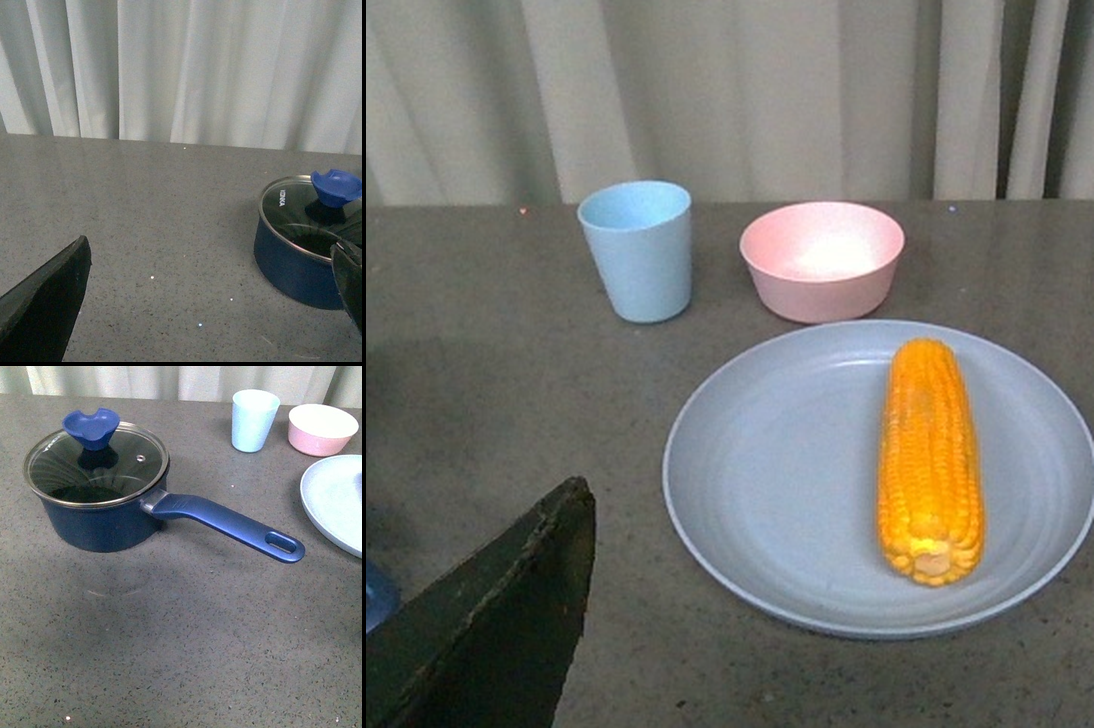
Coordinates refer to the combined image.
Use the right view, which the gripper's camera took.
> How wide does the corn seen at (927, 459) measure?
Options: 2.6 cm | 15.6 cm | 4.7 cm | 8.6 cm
4.7 cm
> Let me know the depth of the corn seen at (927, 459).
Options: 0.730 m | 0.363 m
0.363 m
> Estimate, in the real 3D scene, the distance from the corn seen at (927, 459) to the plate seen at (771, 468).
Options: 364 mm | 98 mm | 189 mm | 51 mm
98 mm
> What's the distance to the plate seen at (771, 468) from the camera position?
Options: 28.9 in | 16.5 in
16.5 in
